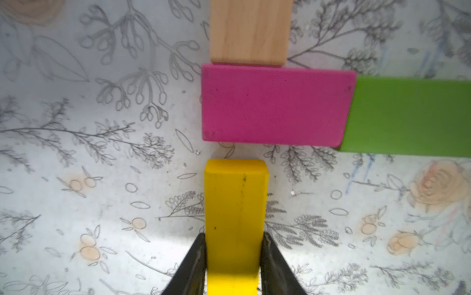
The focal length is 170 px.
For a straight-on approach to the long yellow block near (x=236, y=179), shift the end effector 0 cm to the right and 4 cm up.
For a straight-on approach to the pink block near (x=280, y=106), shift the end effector 2 cm to the right and 7 cm up.
